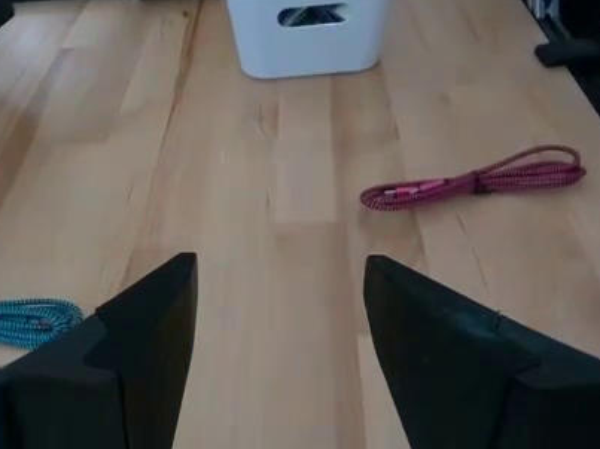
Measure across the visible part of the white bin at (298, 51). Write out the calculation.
Real size ≈ 13.2 cm
Edge pixels: (228, 2), (392, 2)
Apparent size = 392 - 228 = 164 px
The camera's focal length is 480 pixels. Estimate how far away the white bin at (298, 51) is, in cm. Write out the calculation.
Depth = focal length × real size / apparent size = 480 × 13.2 / 164 = 38.6 cm
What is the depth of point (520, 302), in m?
0.267
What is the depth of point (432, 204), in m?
0.319
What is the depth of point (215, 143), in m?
0.381
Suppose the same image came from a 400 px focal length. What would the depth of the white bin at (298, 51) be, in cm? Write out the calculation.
Depth = focal length × real size / apparent size = 400 × 13.2 / 164 = 32.2 cm
